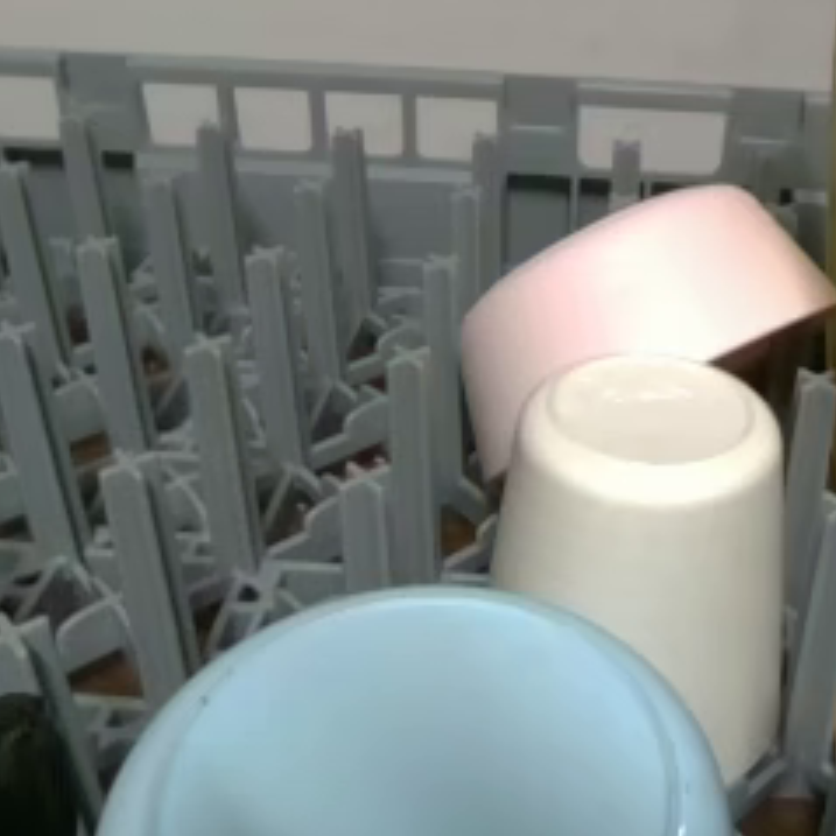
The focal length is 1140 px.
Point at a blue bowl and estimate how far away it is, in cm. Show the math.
Pixel: (407, 802)
Edges: (113, 787), (722, 787)
Span in the image = 722 - 113 = 609 px
Actual span ≈ 9.5 cm
Depth = focal length * actual span / span in the image = 1140 * 9.5 / 609 = 17.8 cm
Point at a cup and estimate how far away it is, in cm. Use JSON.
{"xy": [645, 543], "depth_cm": 22.9}
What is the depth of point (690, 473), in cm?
23.4
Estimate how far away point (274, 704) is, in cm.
18.7
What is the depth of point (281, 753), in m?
0.18
